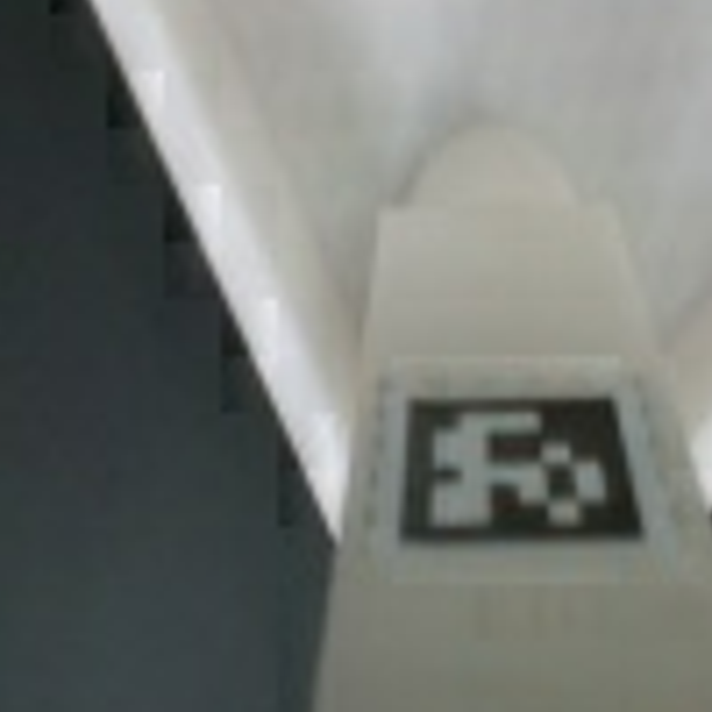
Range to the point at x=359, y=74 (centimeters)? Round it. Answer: I'd estimate 18 centimeters.
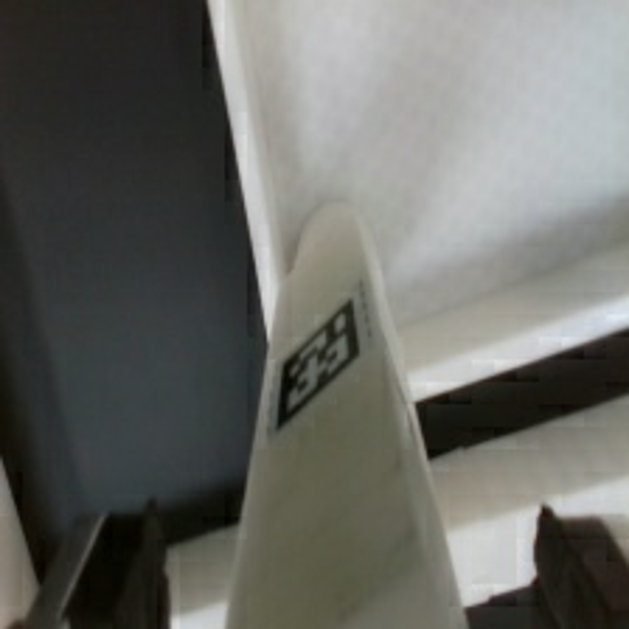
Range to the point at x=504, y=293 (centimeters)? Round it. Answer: I'd estimate 18 centimeters.
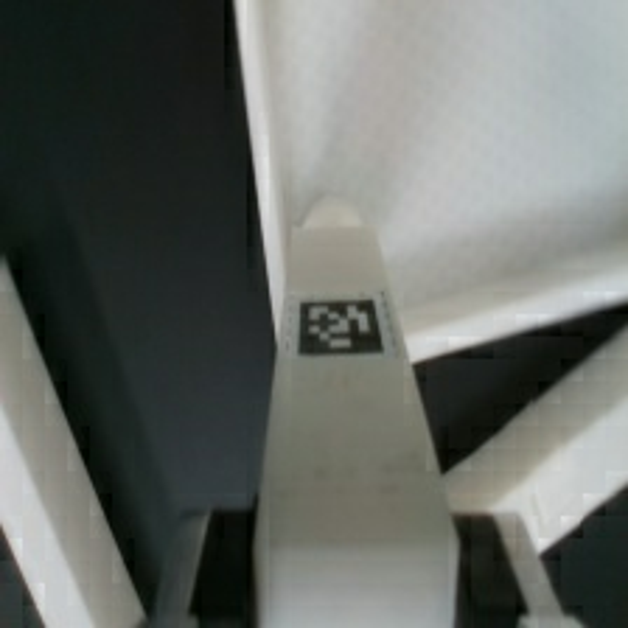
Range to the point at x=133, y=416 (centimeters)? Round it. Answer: I'd estimate 22 centimeters.
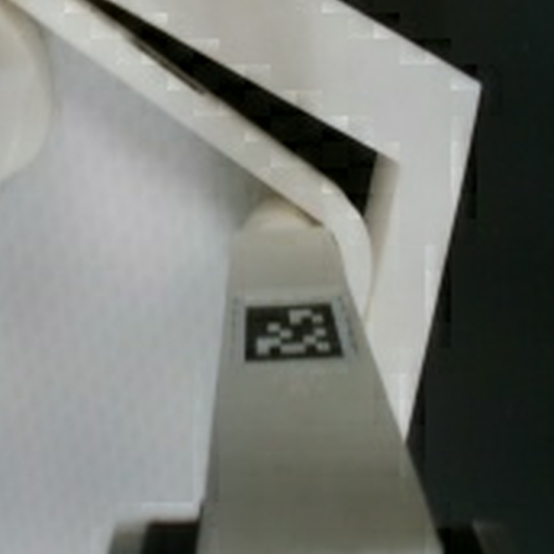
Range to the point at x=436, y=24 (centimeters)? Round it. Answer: I'd estimate 19 centimeters.
